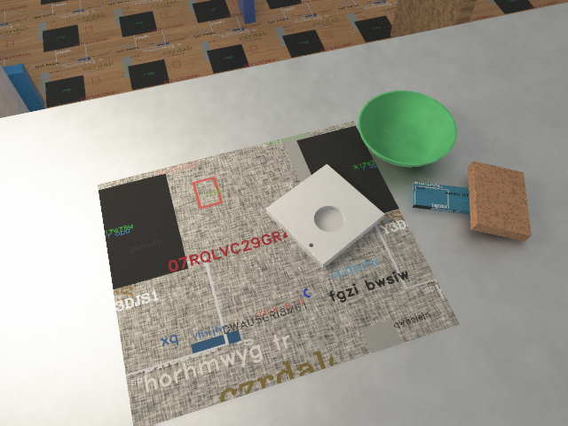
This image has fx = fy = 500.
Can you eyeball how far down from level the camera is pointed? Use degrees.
around 58 degrees
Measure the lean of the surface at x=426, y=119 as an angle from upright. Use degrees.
around 47 degrees
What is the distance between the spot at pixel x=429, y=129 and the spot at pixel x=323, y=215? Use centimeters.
around 23.7 cm
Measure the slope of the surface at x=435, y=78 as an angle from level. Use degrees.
around 0 degrees
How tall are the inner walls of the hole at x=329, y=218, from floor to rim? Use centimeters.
around 1.0 cm
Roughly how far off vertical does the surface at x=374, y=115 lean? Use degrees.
around 42 degrees
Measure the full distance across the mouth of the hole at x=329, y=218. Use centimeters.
around 4.4 cm
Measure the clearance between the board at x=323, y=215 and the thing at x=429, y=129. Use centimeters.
around 5.8 cm
